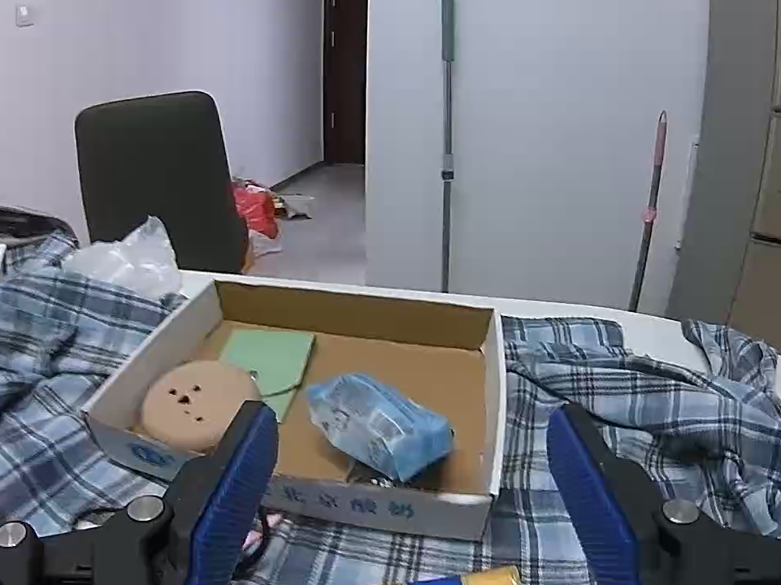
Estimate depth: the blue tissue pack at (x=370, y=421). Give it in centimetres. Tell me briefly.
The distance between the lens and the blue tissue pack at (x=370, y=421) is 25.2 cm.

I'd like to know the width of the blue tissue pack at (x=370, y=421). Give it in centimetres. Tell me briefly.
The span of the blue tissue pack at (x=370, y=421) from edge to edge is 4.3 cm.

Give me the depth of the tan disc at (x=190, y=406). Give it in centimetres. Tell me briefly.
The tan disc at (x=190, y=406) has a depth from the camera of 29.7 cm.

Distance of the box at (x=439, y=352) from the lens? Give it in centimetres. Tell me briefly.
From where the picture was taken, the box at (x=439, y=352) is about 39.1 cm away.

